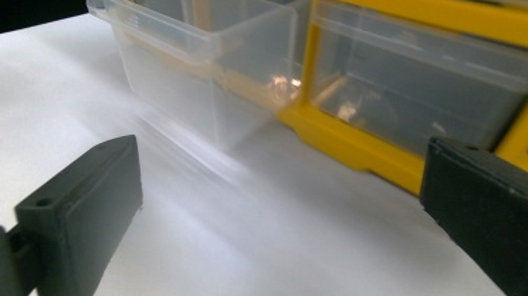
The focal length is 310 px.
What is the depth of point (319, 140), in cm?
22.6
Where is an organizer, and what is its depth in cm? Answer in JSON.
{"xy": [205, 37], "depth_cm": 14.4}
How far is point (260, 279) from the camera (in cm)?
15.7
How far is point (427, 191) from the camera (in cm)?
8.9
